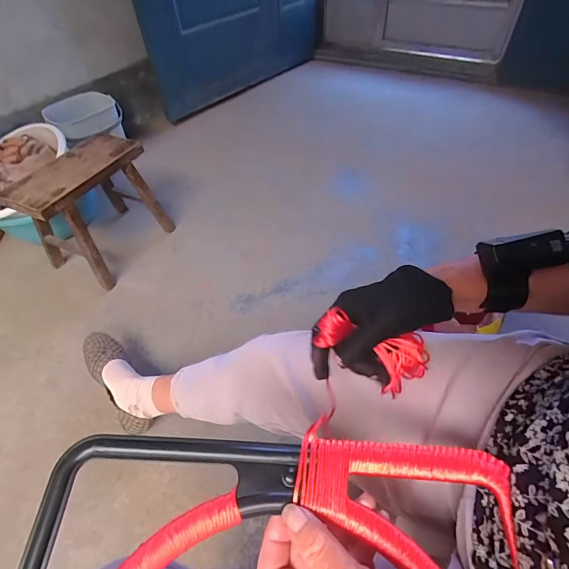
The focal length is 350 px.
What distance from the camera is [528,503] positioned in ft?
0.777

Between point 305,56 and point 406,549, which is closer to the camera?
point 406,549

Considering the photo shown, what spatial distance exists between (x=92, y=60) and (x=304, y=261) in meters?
1.210

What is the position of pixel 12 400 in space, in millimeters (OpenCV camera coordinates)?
(-661, 281, 859)

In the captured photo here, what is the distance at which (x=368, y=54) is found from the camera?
74.25 inches

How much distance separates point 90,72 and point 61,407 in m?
1.324

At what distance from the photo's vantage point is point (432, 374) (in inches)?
14.57

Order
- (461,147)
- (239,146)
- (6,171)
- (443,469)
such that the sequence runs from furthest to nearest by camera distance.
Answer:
1. (239,146)
2. (461,147)
3. (6,171)
4. (443,469)

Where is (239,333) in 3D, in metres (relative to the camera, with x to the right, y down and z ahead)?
(-0.116, 0.127, 0.923)

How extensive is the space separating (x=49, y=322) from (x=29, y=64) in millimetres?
1023

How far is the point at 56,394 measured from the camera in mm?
853

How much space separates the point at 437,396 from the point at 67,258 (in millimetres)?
1163

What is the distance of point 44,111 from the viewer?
50.50 inches

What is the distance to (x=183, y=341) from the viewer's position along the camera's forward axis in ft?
3.115

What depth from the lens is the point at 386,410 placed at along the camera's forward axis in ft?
1.227

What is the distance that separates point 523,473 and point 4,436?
3.302 feet

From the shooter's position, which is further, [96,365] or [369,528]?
[96,365]

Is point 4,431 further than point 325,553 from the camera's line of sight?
Yes

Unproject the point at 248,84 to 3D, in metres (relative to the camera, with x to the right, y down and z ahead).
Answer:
(-0.184, -1.040, 1.793)

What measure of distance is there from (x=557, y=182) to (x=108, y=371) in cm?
152.9

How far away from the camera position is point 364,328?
1.131ft

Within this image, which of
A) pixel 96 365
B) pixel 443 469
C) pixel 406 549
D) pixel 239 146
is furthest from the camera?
pixel 239 146

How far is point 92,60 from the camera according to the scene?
140.3 centimetres
